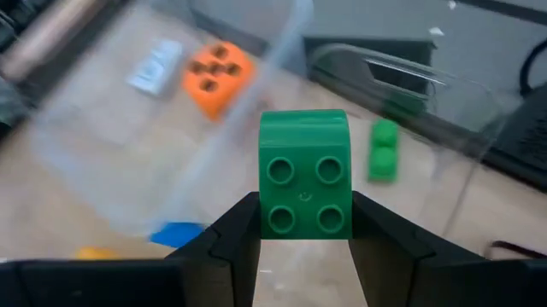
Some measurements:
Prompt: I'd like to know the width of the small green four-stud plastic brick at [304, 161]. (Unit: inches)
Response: 1.2 inches

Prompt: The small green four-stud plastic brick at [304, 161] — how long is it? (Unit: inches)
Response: 1.7 inches

